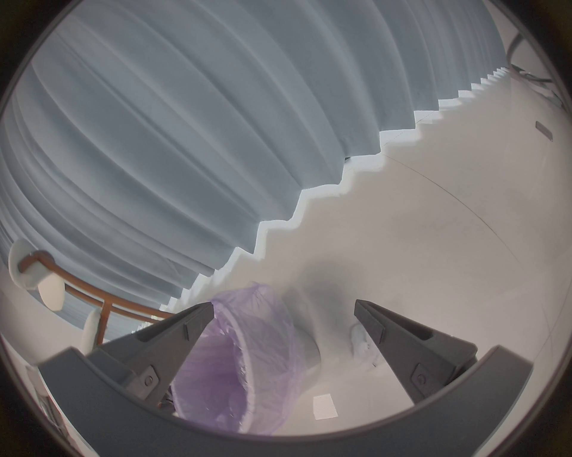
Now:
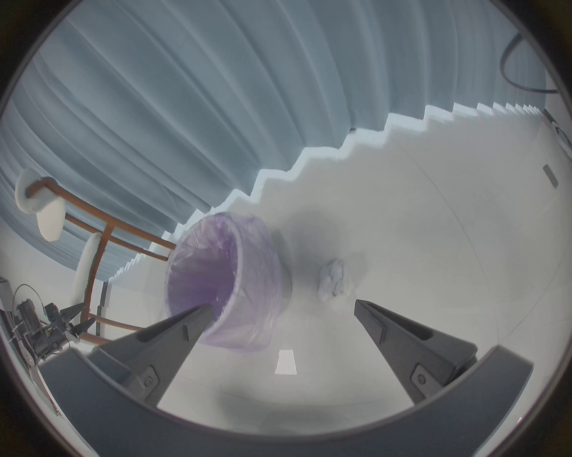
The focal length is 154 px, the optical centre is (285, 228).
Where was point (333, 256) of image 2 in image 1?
hidden
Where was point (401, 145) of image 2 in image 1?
[402, 162]
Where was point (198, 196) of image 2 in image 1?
[198, 261]
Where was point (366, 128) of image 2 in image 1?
[362, 154]
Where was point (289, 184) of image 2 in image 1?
[293, 232]
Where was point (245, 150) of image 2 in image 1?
[239, 205]
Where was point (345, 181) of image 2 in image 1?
[354, 218]
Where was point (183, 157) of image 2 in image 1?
[175, 222]
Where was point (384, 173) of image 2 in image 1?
[394, 198]
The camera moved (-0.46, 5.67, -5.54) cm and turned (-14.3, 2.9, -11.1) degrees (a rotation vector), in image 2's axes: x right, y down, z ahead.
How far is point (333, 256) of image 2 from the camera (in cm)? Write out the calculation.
Match in image 1: hidden, so can't triangulate
Depth: about 38.4 cm
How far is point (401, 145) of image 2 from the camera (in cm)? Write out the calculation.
Match in image 1: (402, 162)
Lens distortion: too large to triangulate
Depth: about 41.4 cm
